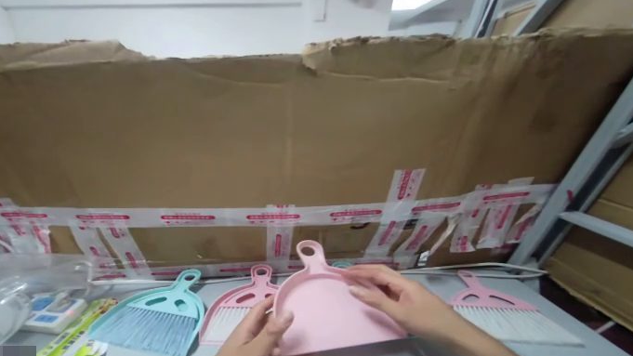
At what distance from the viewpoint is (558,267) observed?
59.6 centimetres

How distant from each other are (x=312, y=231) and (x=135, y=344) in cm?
35.2

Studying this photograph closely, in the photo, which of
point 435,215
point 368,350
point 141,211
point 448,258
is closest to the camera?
point 368,350

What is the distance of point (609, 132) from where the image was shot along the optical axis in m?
0.512

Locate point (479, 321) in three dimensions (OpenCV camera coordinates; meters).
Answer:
(0.251, 0.291, 0.449)

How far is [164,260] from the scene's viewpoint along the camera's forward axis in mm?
474

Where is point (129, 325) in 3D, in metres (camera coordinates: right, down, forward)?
(-0.288, 0.298, 0.365)

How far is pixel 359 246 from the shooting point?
0.547 m

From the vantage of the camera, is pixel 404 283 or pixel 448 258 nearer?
pixel 404 283

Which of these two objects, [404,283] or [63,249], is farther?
[63,249]

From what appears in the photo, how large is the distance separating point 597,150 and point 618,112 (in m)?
0.064

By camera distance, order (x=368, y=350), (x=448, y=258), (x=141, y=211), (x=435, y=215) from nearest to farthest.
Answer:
(x=368, y=350) < (x=141, y=211) < (x=435, y=215) < (x=448, y=258)

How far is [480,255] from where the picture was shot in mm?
639

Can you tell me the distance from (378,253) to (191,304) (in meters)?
0.366

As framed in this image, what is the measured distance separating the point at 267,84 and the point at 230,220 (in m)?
0.247

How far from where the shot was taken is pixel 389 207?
0.498 m

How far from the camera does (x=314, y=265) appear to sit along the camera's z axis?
1.402 feet

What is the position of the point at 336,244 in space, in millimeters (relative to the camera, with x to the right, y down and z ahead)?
(39, 169, 558)

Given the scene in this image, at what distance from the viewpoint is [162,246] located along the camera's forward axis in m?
0.455

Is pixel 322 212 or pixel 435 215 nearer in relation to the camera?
pixel 322 212

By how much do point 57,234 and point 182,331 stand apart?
0.303 metres

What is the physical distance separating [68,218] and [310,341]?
43.9cm

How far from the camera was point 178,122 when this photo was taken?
37.8 cm
